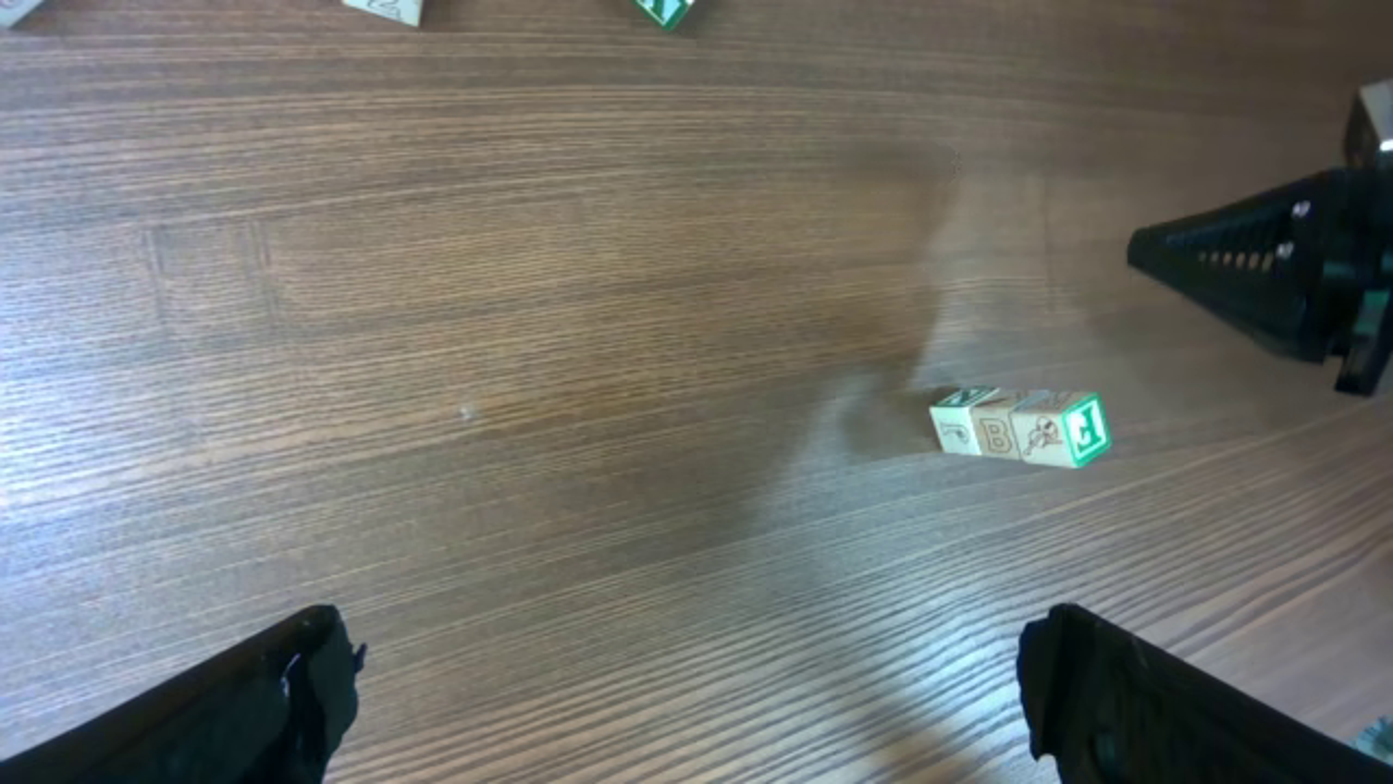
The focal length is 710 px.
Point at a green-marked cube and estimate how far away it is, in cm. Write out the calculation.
Position in the image: (1056, 423)
Endpoints: (1052, 393), (1069, 467)
Apparent size = √((1069 - 1052)² + (467 - 393)²) = 76 px
Physical size ≈ 3.8 cm
Distance = focal length · physical size / apparent size = 710 · 3.8 / 76 = 35.5 cm
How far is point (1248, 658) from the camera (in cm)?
54.0
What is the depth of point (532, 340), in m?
0.325
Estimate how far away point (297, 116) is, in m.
0.288
